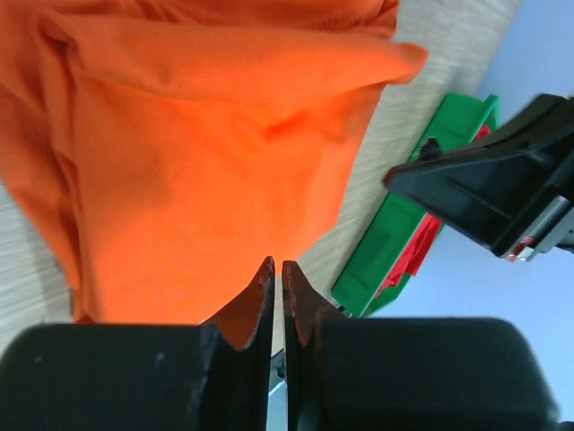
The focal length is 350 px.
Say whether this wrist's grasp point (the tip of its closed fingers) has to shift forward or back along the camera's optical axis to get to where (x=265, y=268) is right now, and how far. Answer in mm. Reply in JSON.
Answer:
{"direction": "back", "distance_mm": 23}

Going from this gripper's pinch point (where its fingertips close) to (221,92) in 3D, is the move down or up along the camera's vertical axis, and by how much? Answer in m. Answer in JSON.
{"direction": "up", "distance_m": 0.066}

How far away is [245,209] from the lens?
0.207 m

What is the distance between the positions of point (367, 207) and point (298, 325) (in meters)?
0.422

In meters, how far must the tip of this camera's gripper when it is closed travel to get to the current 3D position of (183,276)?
0.069

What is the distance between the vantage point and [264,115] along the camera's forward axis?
18.4 centimetres

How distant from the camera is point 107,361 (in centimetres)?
3.1

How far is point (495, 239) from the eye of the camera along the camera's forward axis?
0.737 feet

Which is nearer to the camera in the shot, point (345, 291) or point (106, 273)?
point (106, 273)

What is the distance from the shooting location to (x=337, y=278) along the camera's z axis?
0.550 metres

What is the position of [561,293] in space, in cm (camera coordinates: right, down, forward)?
(48.9, 13.5, 62.1)

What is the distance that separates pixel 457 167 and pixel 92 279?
0.213m

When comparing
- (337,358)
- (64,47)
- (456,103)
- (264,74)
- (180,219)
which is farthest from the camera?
(456,103)

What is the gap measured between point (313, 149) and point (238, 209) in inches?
2.58

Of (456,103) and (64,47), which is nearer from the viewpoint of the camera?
(64,47)

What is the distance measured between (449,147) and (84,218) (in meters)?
0.451

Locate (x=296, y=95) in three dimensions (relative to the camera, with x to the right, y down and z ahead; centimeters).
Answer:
(0.4, -5.7, 16.4)

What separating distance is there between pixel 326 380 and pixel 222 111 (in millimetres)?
149

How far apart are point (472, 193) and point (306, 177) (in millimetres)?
107

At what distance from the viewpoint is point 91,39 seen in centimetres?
10.5

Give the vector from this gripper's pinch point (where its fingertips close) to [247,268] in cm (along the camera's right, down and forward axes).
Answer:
(-2.3, 1.5, 8.1)

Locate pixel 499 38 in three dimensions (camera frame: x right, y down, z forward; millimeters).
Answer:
(325, -276, 535)

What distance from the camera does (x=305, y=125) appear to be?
215mm

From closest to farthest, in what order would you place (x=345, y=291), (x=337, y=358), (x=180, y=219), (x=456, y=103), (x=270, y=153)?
1. (x=337, y=358)
2. (x=180, y=219)
3. (x=270, y=153)
4. (x=456, y=103)
5. (x=345, y=291)

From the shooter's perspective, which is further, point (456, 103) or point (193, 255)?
point (456, 103)

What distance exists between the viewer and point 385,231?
511 millimetres

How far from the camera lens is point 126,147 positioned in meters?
0.139
